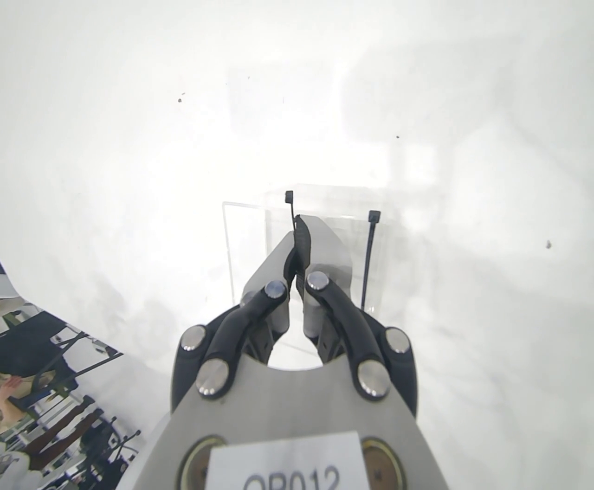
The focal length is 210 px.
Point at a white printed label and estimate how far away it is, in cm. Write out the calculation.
Pixel: (285, 460)
Edges: (209, 460), (363, 460)
Size in the image = 363 - 209 = 154 px
Actual size ≈ 3.5 cm
Depth = focal length * actual size / size in the image = 210 * 3.5 / 154 = 4.8 cm
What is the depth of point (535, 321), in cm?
11.7
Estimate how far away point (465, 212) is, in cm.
11.3
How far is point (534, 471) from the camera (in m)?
0.14
